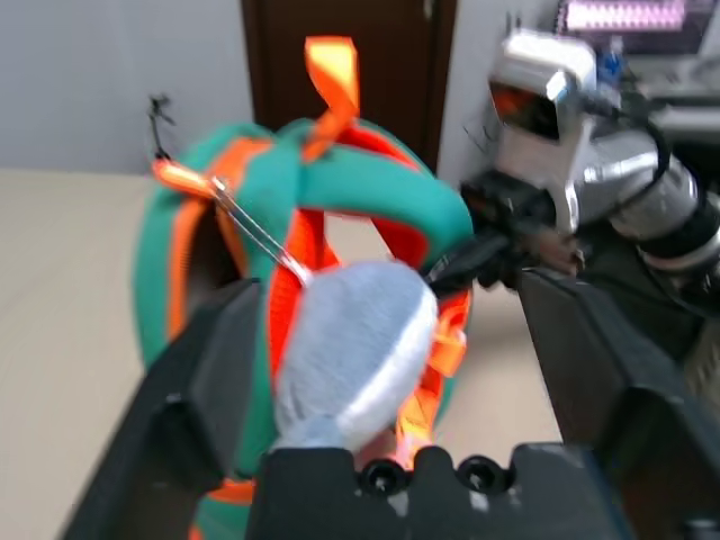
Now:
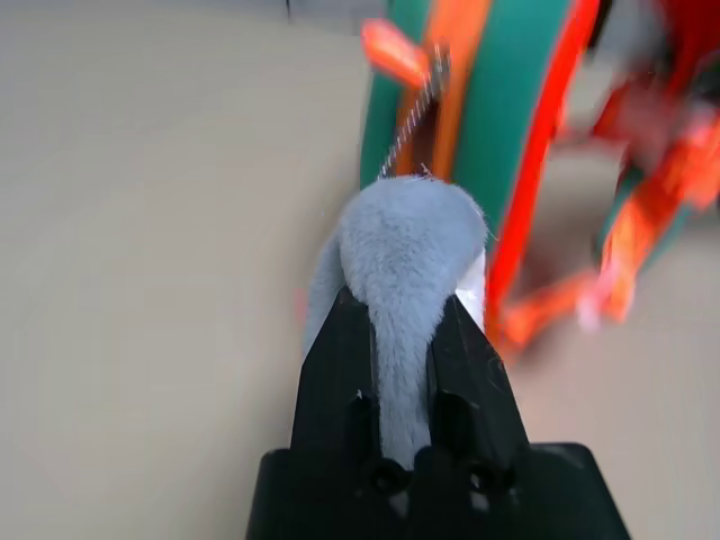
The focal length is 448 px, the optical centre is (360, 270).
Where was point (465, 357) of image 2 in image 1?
on the gripper
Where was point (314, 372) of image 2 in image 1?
on the gripper
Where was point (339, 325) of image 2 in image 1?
on the gripper
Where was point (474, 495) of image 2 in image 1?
on the gripper
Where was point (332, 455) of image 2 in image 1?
on the gripper
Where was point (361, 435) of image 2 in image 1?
on the gripper
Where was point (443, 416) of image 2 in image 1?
on the gripper
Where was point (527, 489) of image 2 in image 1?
on the gripper
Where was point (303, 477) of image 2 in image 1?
on the gripper
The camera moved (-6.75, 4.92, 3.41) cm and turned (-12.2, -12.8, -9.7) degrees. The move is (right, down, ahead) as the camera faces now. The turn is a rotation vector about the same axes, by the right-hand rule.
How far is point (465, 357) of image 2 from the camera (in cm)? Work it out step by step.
In image 1: it moves with the camera, so can't triangulate
Estimated depth ≈ 9.6 cm
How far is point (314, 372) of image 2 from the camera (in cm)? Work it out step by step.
In image 1: it moves with the camera, so can't triangulate
Estimated depth ≈ 9.1 cm
